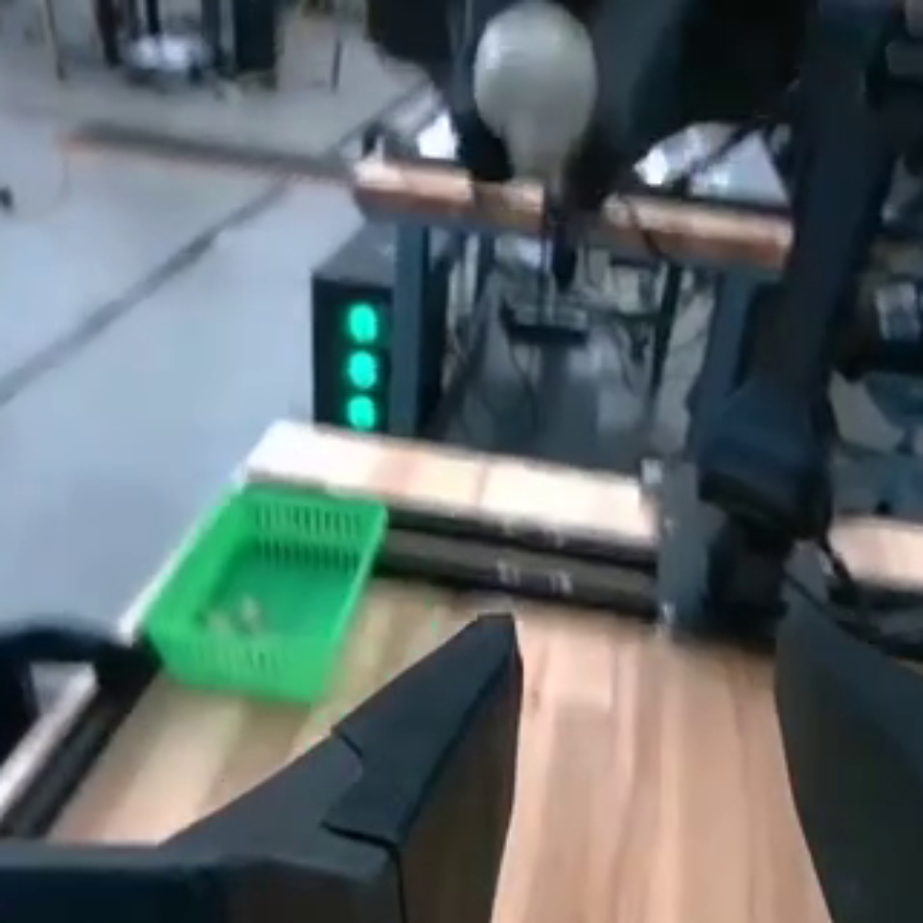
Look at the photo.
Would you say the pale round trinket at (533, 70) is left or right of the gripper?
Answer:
Left.
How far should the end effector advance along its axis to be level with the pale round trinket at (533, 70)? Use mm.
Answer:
29 millimetres.
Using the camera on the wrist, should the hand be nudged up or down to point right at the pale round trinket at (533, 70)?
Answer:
Up.
